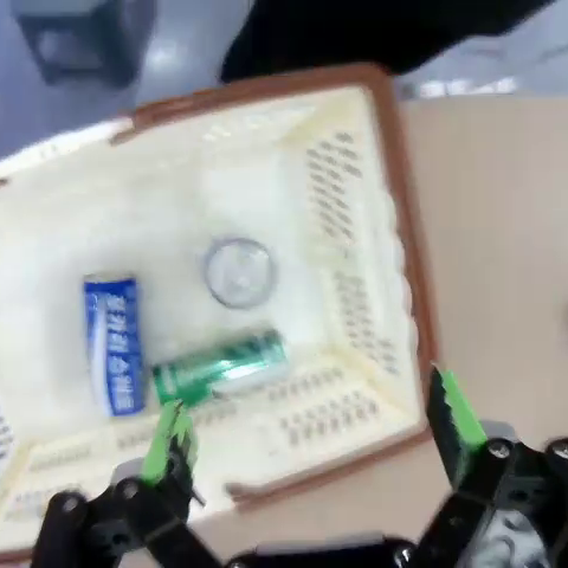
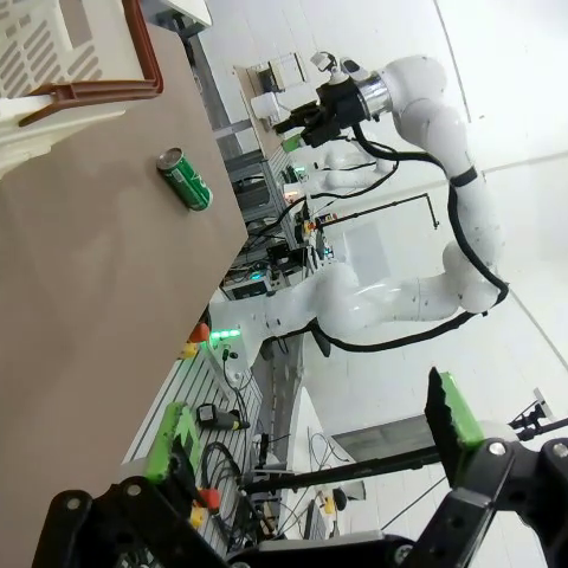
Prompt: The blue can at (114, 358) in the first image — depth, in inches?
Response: That's 14.4 inches.

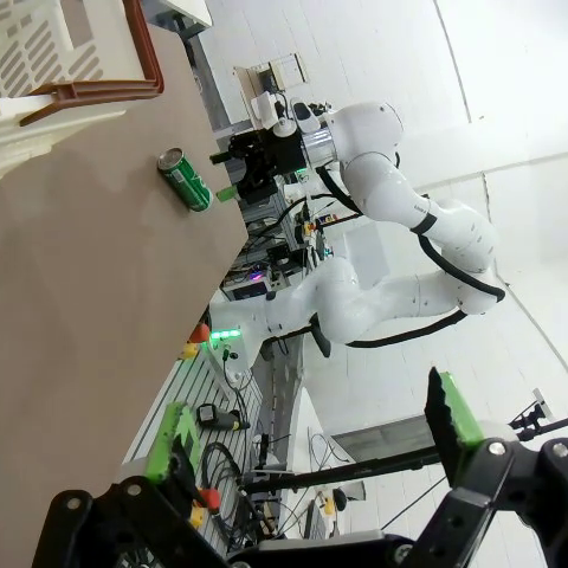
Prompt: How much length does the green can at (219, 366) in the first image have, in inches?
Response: around 5.0 inches

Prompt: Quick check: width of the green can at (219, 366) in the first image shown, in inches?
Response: 1.8 inches

